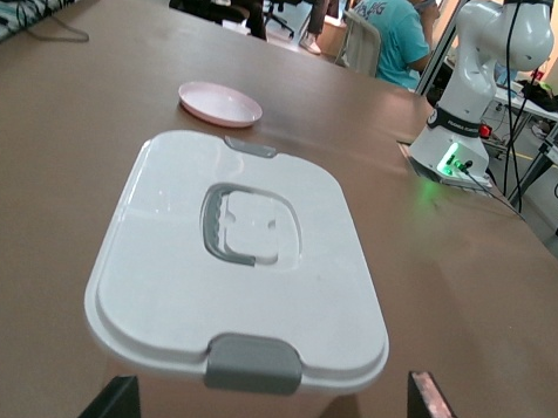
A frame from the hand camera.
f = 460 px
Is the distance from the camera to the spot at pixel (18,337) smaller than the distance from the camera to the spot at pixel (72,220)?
yep
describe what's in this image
A white lidded container with grey latches sits on a brown table near a small pink plate, with a white robot arm and a seated person in the background.
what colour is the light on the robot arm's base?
The light on the base is green.
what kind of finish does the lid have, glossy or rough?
smooth and glossy
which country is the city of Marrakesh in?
Marrakesh is in Morocco.
